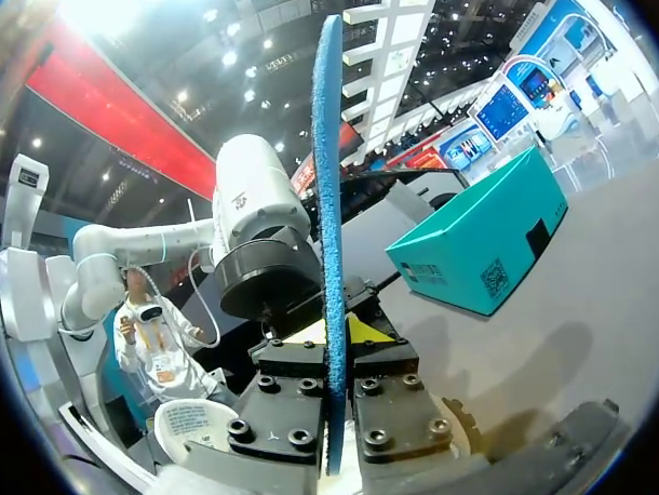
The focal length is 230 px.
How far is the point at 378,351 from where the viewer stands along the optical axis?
7.9 cm

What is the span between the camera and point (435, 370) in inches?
9.31

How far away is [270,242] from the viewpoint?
0.511 ft

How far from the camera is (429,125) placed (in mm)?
6731

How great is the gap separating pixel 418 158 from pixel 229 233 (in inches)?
289.62

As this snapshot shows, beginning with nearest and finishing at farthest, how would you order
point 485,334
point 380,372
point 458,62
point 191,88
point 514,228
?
point 380,372, point 485,334, point 514,228, point 191,88, point 458,62

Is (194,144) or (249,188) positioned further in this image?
(194,144)

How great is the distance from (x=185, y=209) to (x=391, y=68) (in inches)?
290.17

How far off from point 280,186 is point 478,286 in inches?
10.85

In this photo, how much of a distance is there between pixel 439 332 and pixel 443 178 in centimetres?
277.5

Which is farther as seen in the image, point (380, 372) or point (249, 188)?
point (249, 188)

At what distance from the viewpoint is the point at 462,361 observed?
0.214 m

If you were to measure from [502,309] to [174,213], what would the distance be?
283.71 inches

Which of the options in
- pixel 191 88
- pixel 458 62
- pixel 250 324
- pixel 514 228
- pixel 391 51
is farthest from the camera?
pixel 458 62

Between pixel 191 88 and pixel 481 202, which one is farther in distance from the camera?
pixel 191 88

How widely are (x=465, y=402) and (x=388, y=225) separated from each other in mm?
2482

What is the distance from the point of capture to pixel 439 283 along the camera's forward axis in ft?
1.201

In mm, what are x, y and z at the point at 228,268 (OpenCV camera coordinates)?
(-68, 15, 145)

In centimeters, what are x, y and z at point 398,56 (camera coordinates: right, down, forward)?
(196.1, -557.8, 477.7)

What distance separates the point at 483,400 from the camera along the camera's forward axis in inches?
5.44

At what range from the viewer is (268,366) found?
0.074 meters

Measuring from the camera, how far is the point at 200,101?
13.243 ft

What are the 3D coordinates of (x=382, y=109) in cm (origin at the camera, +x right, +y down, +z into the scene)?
(173.7, -454.1, 645.6)
